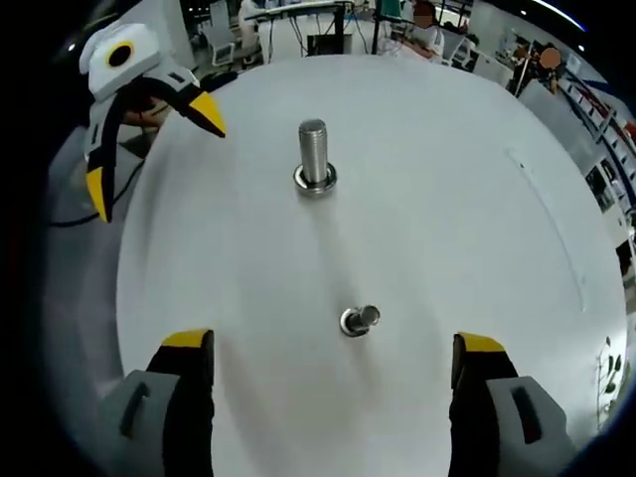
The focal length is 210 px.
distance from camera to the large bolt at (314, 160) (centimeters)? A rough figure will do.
roughly 15 centimeters
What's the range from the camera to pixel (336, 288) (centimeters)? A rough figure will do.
roughly 15 centimeters
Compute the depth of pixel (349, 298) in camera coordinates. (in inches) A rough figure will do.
roughly 6 inches
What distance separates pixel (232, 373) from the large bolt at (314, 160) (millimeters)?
roughly 167 millimeters
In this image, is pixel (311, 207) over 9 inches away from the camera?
nope
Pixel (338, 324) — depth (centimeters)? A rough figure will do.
roughly 14 centimeters
